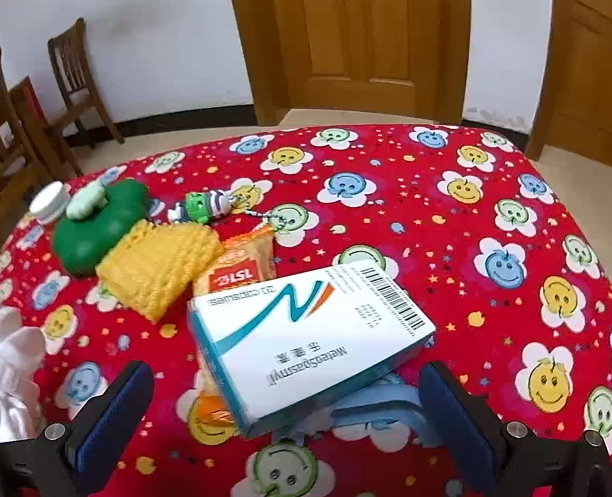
Q1. What's the camera depth reading for the spot at (265, 128)? A rough figure will do.
A1. 152 cm

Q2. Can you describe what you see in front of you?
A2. I see a table covered with a smiley-flower cloth, holding a box of capsules, a snack packet, a yellow textured item and a few small objects, with wooden doors and chairs behind it.

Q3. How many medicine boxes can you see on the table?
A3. I can see one medicine box on the table.

Q4. From this vantage point, how far off is the orange snack wrapper at (240, 270)? A rough figure will do.
A4. 15 cm

Q5. What distance separates the small green keychain toy at (207, 206) from the camera? A rough figure will do.
A5. 20 cm

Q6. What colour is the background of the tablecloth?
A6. The tablecloth's background is red.

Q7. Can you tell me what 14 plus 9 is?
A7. 14 plus 9 is 23.

